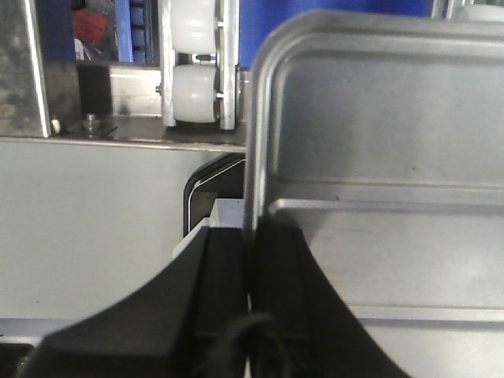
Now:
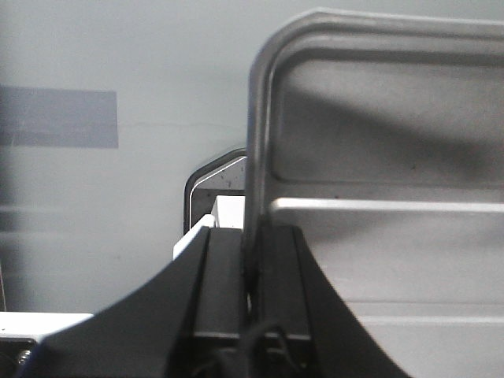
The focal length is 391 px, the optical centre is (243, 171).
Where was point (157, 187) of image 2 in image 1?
[153, 189]
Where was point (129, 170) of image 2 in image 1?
[126, 172]
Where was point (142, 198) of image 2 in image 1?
[139, 200]
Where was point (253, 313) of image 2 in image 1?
on the gripper
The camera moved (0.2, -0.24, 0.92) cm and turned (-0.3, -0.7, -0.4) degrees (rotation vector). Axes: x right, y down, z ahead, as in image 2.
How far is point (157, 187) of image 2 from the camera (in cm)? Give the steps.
Match in image 1: (153, 189)
Lens distortion: small
Without the rotation = (153, 189) rotated by (0.3, 0.7, 0.4) degrees = (158, 186)
Disparity in x = 158 - 157 = 1 px, too small to triangulate
Depth by eye: about 100.9 cm
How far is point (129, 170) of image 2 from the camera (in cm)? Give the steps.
Match in image 1: (126, 172)
Lens distortion: small
Without the rotation = (126, 172) rotated by (0.3, 0.7, 0.4) degrees = (131, 169)
Disparity in x = 131 - 129 = 2 px, too small to triangulate
Depth by eye: about 96.3 cm
